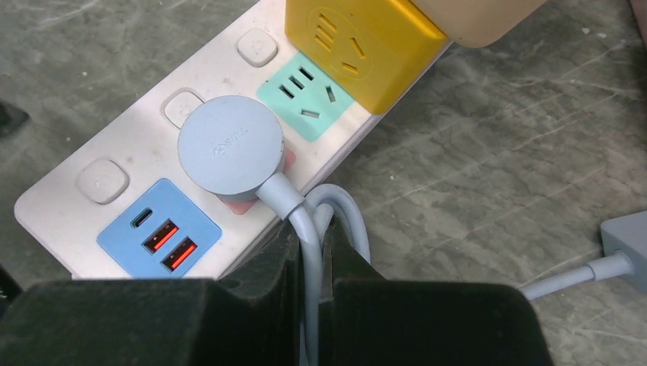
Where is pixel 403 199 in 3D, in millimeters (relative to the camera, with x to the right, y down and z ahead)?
(45, 11, 201)

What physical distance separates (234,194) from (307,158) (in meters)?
0.04

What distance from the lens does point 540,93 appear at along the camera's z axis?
0.21m

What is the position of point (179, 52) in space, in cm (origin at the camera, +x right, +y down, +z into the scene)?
(-9.8, -8.5, 21.6)

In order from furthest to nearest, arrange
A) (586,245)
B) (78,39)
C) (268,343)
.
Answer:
(78,39) → (586,245) → (268,343)

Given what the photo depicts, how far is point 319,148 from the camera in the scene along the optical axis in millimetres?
141

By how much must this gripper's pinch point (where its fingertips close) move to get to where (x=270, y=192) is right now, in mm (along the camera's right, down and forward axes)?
(-14, -15, -36)

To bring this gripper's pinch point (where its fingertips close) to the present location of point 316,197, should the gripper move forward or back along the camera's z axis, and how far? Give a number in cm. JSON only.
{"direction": "back", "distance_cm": 2.1}

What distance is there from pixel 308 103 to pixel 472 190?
4.64 inches

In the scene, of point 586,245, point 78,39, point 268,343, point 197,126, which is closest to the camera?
point 268,343

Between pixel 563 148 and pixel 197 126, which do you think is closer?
pixel 197 126

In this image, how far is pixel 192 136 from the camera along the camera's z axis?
4.45 inches

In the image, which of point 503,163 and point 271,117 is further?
point 503,163

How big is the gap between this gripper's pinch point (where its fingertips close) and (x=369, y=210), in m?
0.06

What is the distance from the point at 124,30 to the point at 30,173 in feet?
0.36

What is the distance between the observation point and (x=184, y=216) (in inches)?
5.03

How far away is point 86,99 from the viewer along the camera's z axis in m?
0.21

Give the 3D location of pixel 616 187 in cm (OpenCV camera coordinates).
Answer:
(17.4, 0.4, 19.8)

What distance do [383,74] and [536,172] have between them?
0.447ft

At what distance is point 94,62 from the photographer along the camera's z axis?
0.711ft

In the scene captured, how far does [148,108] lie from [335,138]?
0.257 ft

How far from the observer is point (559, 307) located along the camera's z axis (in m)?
0.19

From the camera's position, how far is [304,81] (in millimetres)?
146

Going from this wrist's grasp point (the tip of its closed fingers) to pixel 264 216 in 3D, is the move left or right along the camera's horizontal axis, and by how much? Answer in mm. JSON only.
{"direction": "left", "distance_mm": 20}

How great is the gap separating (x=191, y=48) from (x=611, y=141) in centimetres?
27.2

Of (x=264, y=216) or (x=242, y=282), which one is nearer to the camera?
(x=242, y=282)

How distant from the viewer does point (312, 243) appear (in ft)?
0.35
